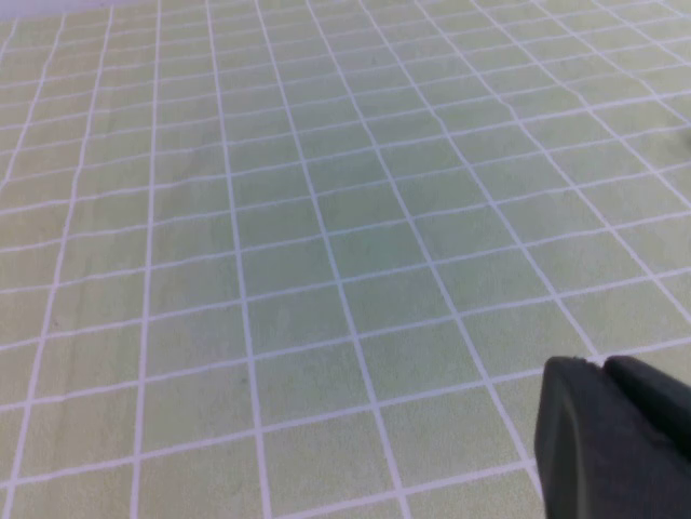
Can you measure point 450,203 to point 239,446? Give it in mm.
That's roughly 193 millimetres.
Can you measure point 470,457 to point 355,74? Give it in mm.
That's roughly 366 millimetres.
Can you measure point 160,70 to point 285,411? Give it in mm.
That's roughly 402 millimetres.
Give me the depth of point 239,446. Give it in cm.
26.9 centimetres from the camera.
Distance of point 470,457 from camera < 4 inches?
No.
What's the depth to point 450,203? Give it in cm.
The camera is 38.5 centimetres from point 450,203.
